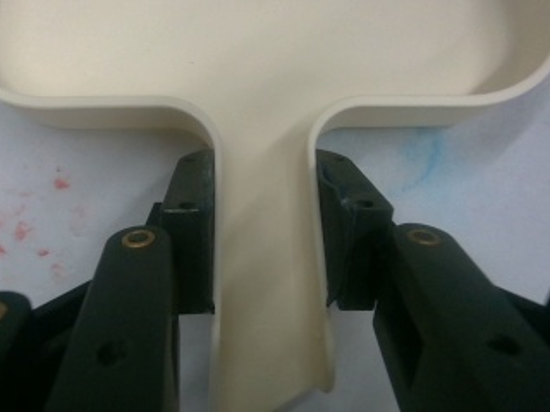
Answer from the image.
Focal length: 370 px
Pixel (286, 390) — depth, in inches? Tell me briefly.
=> It's roughly 3.5 in from the lens.
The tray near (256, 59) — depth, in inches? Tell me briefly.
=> It's roughly 4.4 in from the lens.
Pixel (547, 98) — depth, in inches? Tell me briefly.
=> It's roughly 5.2 in from the lens.
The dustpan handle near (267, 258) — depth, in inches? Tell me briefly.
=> It's roughly 3.8 in from the lens.
